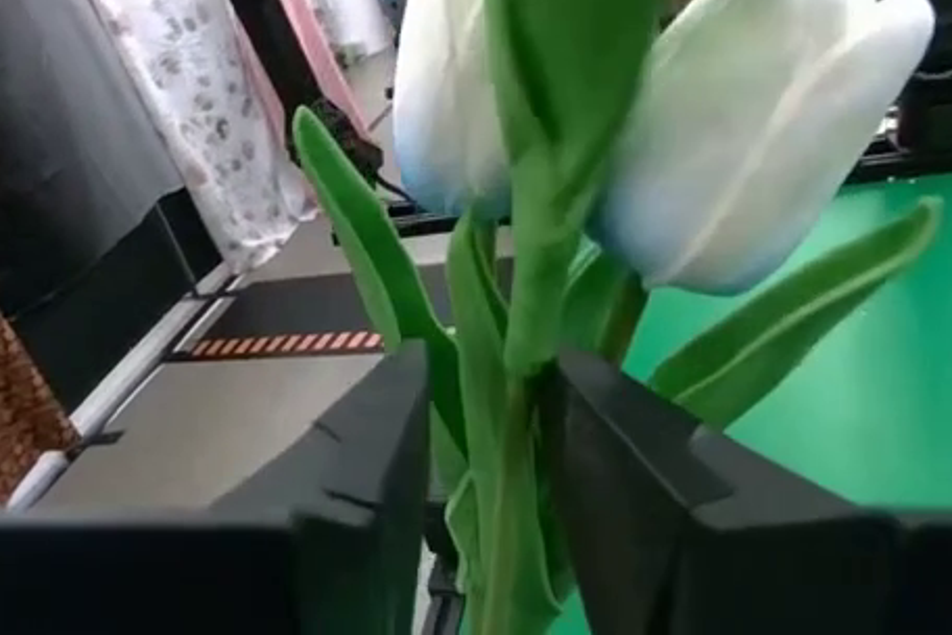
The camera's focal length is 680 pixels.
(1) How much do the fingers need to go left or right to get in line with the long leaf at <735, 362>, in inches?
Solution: 1.8 inches to the right
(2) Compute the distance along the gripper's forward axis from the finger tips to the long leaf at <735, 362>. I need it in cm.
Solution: 0.7 centimetres
